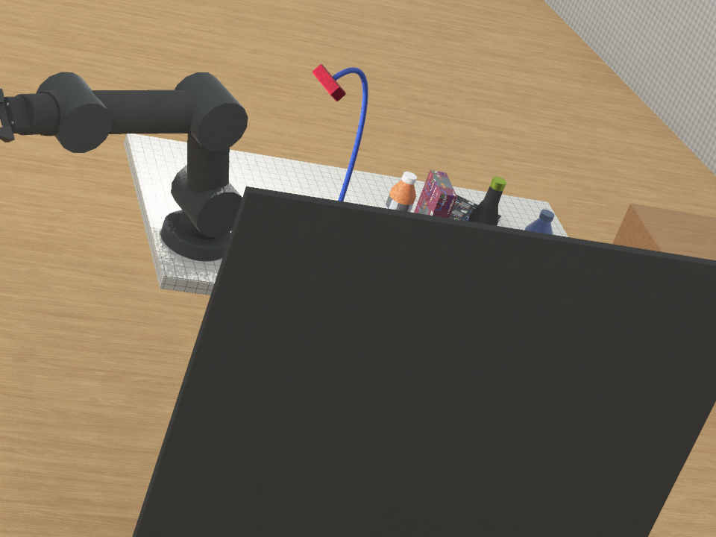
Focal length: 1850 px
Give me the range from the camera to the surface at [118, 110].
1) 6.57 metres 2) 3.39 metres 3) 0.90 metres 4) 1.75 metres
2)

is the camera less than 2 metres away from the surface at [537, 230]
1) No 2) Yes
1)

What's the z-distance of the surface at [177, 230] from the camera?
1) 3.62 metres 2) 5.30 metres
1)

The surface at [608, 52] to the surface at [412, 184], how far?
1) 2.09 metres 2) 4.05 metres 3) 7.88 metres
2)

